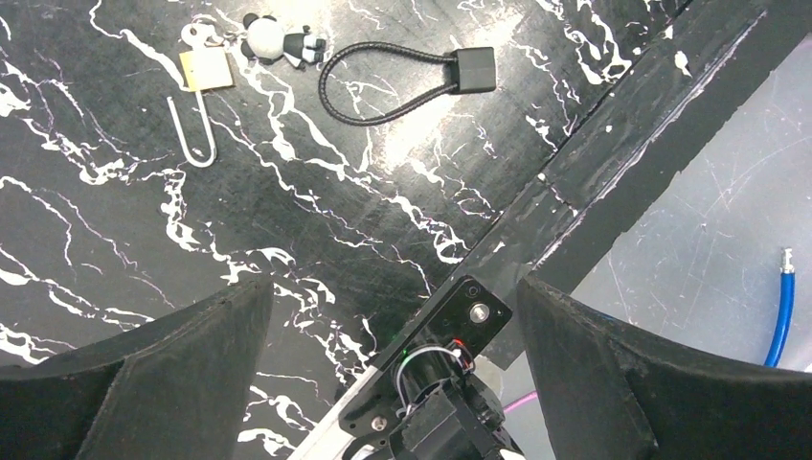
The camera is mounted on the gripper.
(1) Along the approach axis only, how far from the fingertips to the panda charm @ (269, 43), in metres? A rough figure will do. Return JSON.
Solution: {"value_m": 0.20}
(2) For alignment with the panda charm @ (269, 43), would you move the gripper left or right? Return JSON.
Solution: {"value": "left"}
